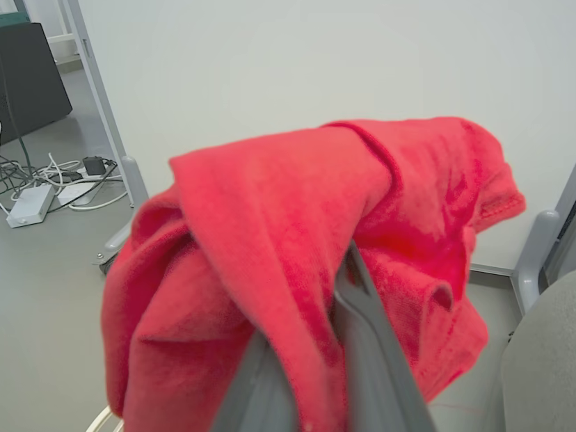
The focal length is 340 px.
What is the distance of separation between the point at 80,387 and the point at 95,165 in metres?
0.91

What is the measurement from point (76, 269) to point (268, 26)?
764 mm

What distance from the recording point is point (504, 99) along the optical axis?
52.8cm

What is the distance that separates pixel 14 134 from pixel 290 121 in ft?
5.10

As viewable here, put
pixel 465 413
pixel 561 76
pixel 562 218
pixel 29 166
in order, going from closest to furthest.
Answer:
pixel 561 76
pixel 465 413
pixel 562 218
pixel 29 166

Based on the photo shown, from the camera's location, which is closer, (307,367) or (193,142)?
(307,367)

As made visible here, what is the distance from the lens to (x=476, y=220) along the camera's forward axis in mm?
117

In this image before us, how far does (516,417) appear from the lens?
1.229 feet

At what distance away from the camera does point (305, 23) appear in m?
0.58

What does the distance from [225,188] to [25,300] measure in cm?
99.4

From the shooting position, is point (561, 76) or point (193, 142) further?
point (193, 142)

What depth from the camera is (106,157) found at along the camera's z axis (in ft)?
4.87

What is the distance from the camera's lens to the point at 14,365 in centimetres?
69.8

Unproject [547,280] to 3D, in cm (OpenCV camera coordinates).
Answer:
(56.0, 13.9, 66.7)

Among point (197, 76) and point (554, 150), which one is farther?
point (197, 76)

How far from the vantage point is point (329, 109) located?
2.119 ft

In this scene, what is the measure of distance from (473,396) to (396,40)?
2.064ft

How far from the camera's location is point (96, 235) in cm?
104.4

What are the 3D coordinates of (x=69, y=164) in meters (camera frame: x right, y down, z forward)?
(-0.857, -0.202, 1.426)

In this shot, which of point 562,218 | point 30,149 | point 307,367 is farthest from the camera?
point 30,149

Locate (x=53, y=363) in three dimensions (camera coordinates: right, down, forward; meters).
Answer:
(-0.462, 0.291, 0.696)

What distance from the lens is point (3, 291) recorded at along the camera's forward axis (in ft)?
2.87

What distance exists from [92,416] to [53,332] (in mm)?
249
